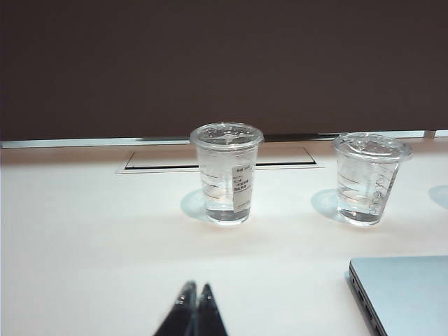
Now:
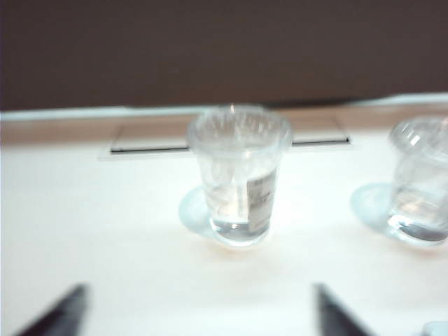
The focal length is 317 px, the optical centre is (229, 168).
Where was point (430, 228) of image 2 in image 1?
[364, 211]
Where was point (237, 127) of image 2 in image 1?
[225, 133]
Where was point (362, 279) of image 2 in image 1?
[314, 243]
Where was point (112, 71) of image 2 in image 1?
[128, 108]
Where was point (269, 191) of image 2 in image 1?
[247, 179]
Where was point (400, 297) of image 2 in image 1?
[340, 252]
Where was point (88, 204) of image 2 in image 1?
[109, 201]
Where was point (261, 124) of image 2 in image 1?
[242, 131]
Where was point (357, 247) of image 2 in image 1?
[313, 226]
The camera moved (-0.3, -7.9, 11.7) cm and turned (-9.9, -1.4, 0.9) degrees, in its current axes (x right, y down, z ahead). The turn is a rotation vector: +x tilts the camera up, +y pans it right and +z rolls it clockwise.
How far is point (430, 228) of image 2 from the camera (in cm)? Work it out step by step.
In image 1: (364, 211)
Lens distortion: small
Without the rotation = (364, 211) rotated by (9.9, 1.4, -0.9) degrees = (372, 154)
Shift in y = 154 - 228 = -74 px
Pixels from centre = 154 - 168 = -14 px
Depth = (focal length * move down - pixels from centre * move ahead) / shift = (317 * (-7.9) - (-14) * 11.7) / (-74) = (-2504.3 - (-163.8)) / (-74) = -2340.5 / (-74) = 31.6 cm
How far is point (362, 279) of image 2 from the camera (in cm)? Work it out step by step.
In image 1: (314, 243)
Lens distortion: small
Without the rotation = (314, 243) rotated by (9.9, 1.4, -0.9) degrees = (321, 186)
Shift in y = 186 - 279 = -93 px
Pixels from centre = 186 - 168 = 18 px
Depth = (focal length * move down - pixels from centre * move ahead) / shift = (317 * (-7.9) - 18 * 11.7) / (-93) = (-2504.3 - 210.6) / (-93) = -2714.9 / (-93) = 29.2 cm
